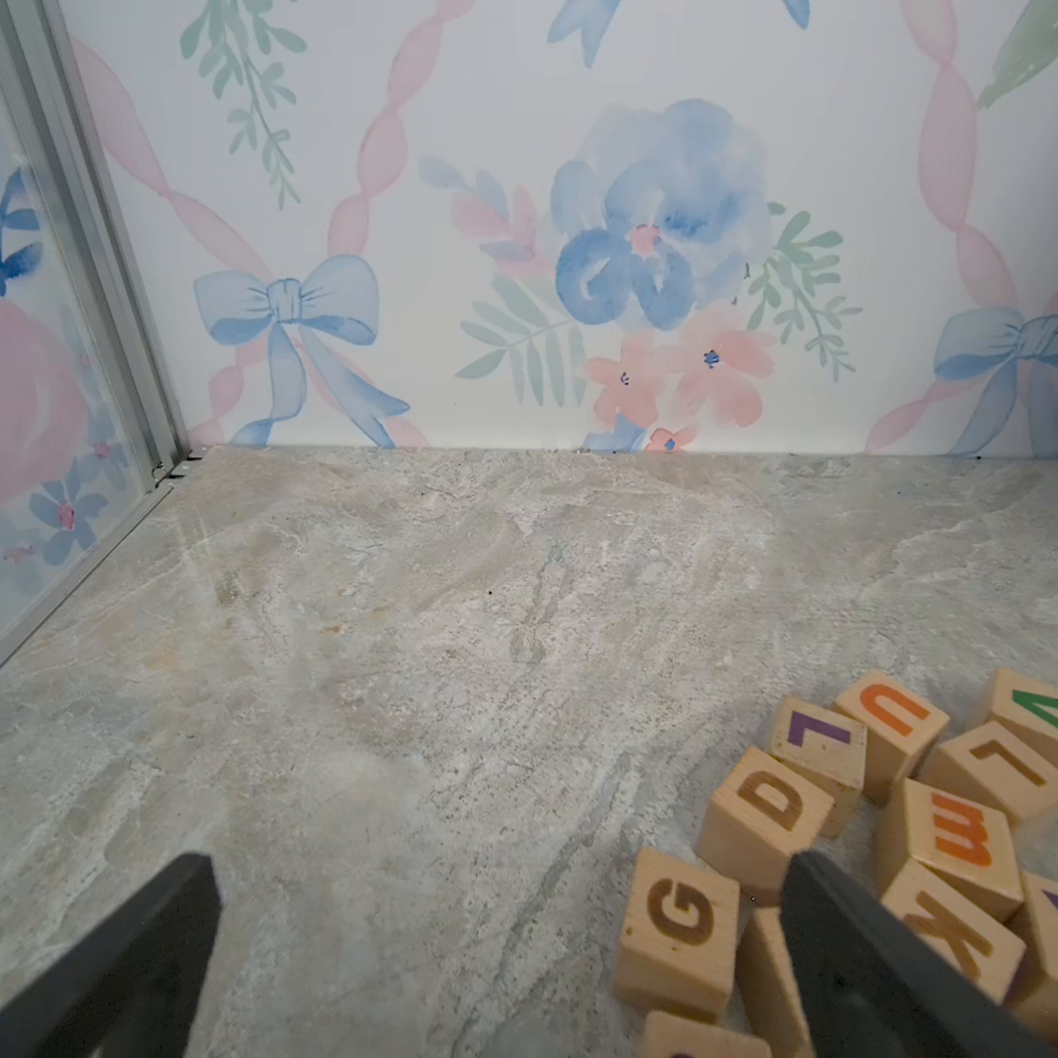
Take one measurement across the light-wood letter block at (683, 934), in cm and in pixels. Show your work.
Physical span: about 3.0 cm
Opposite edges: (624, 922), (734, 946)
Span in pixels = sqrt((734 - 624)^2 + (946 - 922)^2) = 113 px
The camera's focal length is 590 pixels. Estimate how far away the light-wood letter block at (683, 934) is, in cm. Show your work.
Depth = focal length * physical span / span in pixels = 590 * 3.0 / 113 = 15.7 cm
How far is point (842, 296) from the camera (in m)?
0.436
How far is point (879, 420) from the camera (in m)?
0.482
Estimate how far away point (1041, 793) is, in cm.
19.6
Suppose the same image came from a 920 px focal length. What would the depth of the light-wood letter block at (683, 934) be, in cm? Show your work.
Depth = focal length * physical span / span in pixels = 920 * 3.0 / 113 = 24.4 cm
